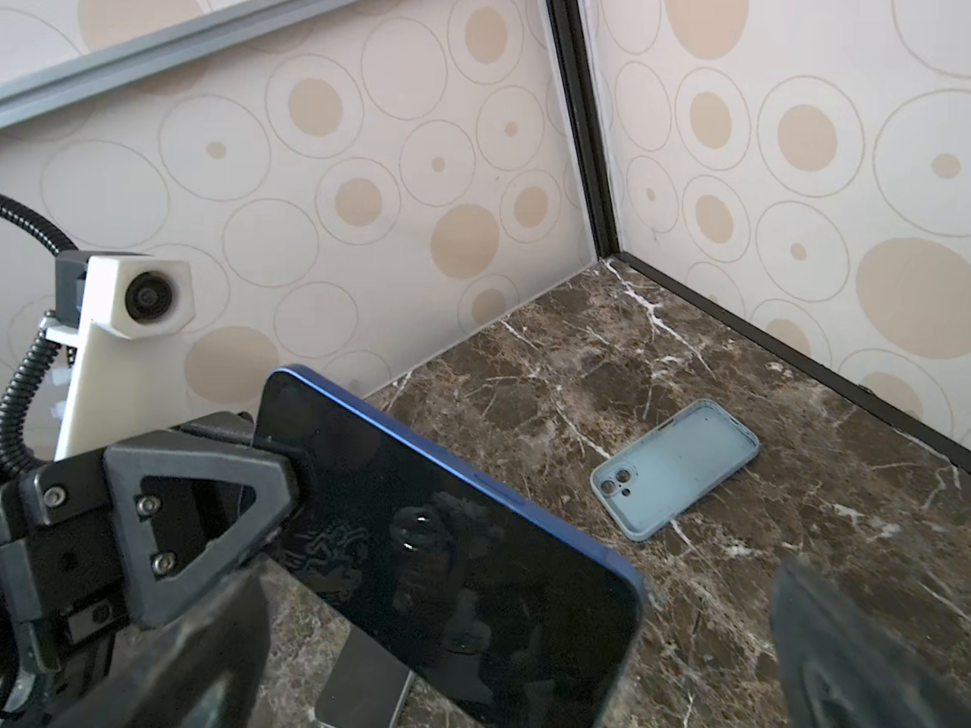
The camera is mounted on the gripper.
the dark phone at (365,690) horizontal side vs hand - left
gripper-frame up/down to the dark phone at (365,690) - 34.4cm down
the dark phone at (365,690) z-depth - 39.6cm
